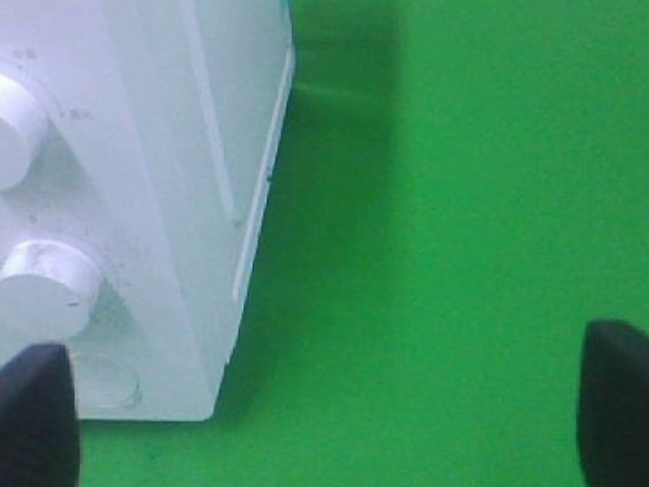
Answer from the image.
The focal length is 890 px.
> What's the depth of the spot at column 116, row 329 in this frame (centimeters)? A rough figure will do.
35 cm
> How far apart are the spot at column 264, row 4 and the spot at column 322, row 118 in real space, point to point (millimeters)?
109 mm
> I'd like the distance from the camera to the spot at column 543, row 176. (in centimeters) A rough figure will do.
52 cm
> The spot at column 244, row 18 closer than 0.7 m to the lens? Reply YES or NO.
YES
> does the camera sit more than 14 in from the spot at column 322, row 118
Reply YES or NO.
YES
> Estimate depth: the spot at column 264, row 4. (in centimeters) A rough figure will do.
48 cm
